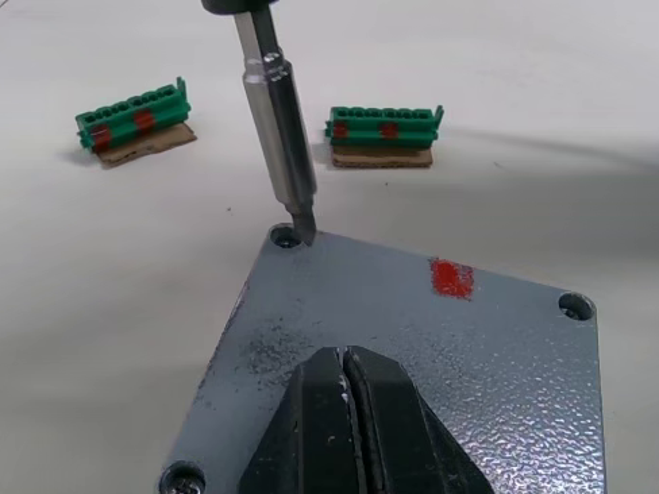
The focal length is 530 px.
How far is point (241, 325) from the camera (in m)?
0.111
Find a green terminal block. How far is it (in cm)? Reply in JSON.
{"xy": [108, 127], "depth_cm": 20.6}
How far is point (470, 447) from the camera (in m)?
0.096
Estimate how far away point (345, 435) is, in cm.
7.2
